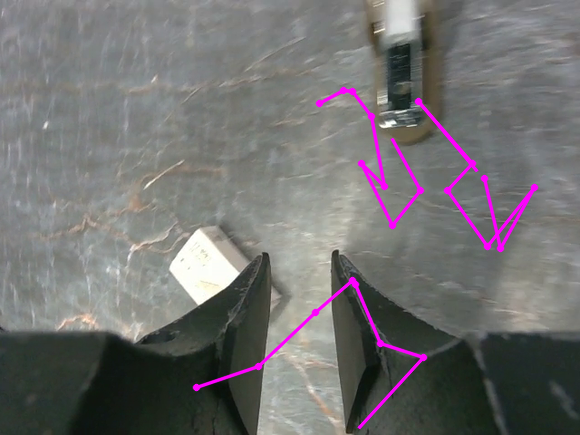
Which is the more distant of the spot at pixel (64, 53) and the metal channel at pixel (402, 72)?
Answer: the spot at pixel (64, 53)
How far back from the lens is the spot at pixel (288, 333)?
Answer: 199 millimetres
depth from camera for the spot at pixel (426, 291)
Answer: 169 millimetres
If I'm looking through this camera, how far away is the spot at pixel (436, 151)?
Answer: 168 millimetres
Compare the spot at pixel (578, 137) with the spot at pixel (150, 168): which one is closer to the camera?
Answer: the spot at pixel (578, 137)
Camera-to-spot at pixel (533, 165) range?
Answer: 152 millimetres
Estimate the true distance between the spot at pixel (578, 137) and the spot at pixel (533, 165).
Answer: 18 millimetres
